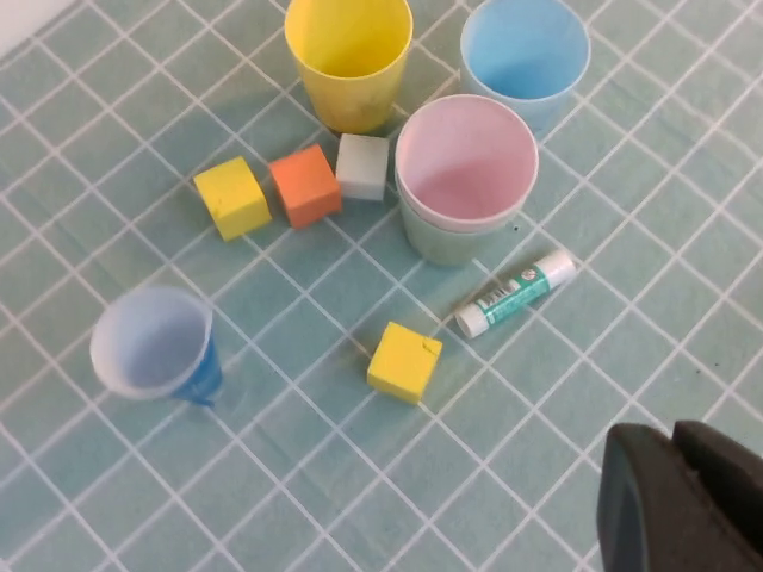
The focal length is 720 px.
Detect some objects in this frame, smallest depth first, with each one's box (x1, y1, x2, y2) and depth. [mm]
1. blue cup: [91, 286, 222, 406], 381 mm
2. yellow block: [367, 322, 442, 404], 427 mm
3. pink cup: [396, 94, 539, 232], 448 mm
4. yellow block: [194, 157, 272, 241], 459 mm
5. orange block: [269, 144, 342, 229], 460 mm
6. white and green tube: [455, 250, 576, 338], 468 mm
7. blue cup: [460, 0, 590, 137], 475 mm
8. yellow cup: [285, 0, 414, 133], 496 mm

